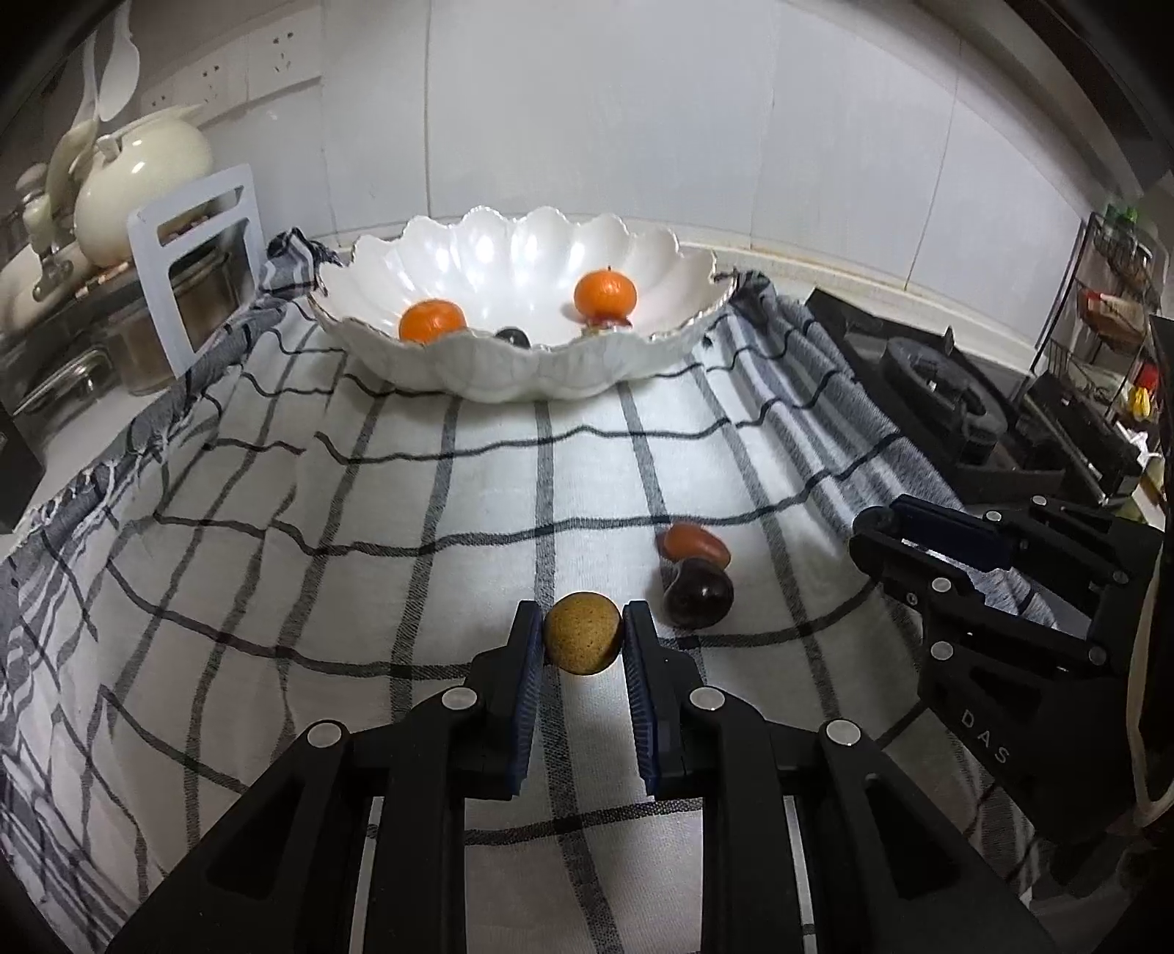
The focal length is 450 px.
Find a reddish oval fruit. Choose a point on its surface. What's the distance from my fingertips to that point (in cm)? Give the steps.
Where the fingertips would meet: pixel (581, 616), depth ≈ 13.1 cm
Reddish oval fruit: pixel (682, 541), depth ≈ 18.8 cm
Forward = object depth − fingertip depth = 18.8 − 13.1 = 5.7 cm
Right of the fingertips ≈ 4.3 cm
Down from the fingertips ≈ -1.6 cm
Total distance = √(forward² + right² + down²) = √(5.7² + 4.3² + (-1.6)²) = 7.3 cm
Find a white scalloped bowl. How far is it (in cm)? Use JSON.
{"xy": [511, 273], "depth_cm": 37.0}
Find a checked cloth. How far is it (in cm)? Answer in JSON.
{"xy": [299, 541], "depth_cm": 17.7}
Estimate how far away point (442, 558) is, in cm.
18.7
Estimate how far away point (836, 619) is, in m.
0.176
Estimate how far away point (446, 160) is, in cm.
33.2
